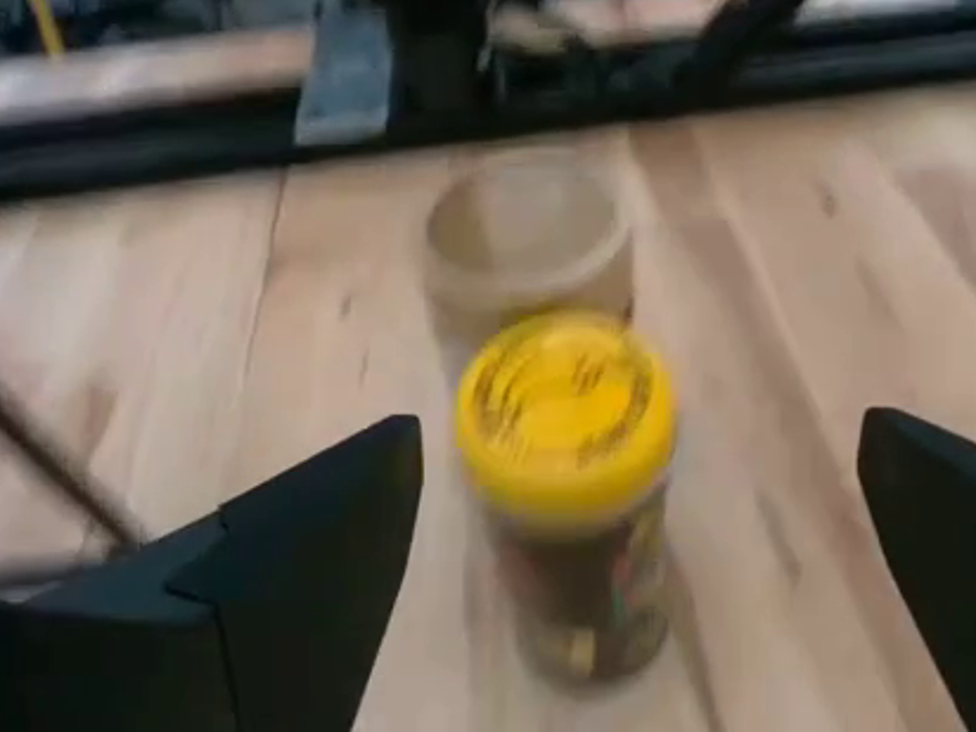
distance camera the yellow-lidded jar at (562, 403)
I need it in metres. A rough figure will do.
0.16
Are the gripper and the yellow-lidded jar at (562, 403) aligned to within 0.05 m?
yes
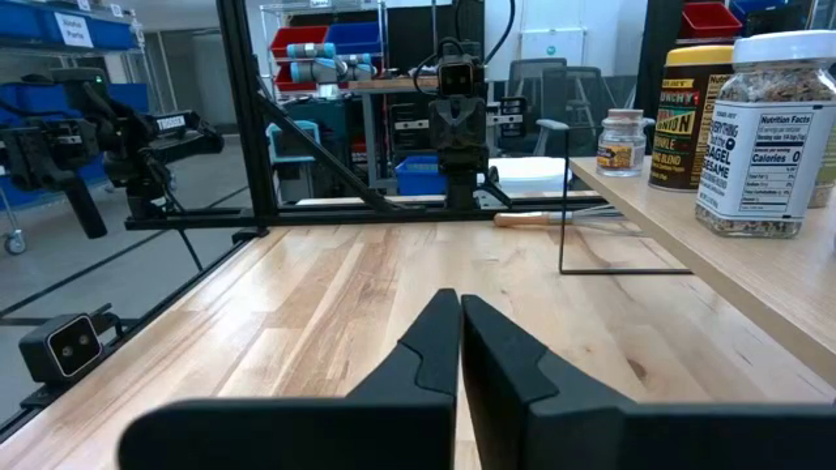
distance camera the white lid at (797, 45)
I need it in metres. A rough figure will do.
0.21
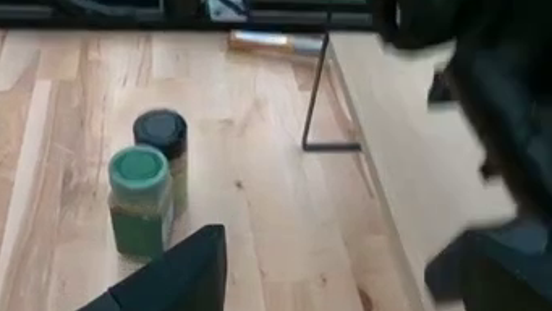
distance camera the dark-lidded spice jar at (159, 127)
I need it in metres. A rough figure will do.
0.44
